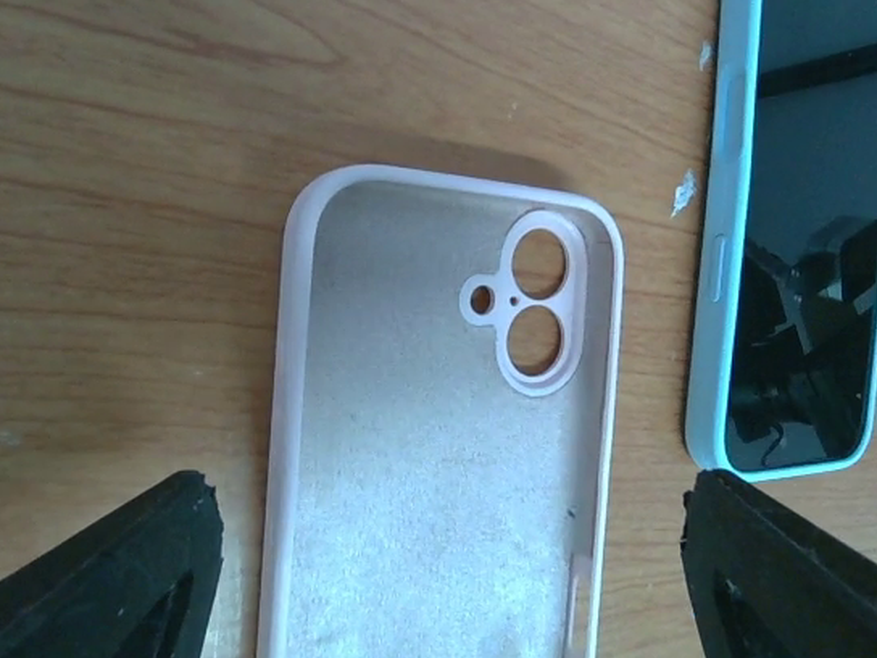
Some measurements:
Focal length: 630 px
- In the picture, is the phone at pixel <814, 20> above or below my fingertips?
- above
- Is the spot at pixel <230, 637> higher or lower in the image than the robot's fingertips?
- lower
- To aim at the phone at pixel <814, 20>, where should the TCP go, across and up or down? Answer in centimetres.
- right 10.1 cm / up 6.4 cm
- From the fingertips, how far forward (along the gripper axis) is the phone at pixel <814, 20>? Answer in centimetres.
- 11.7 cm
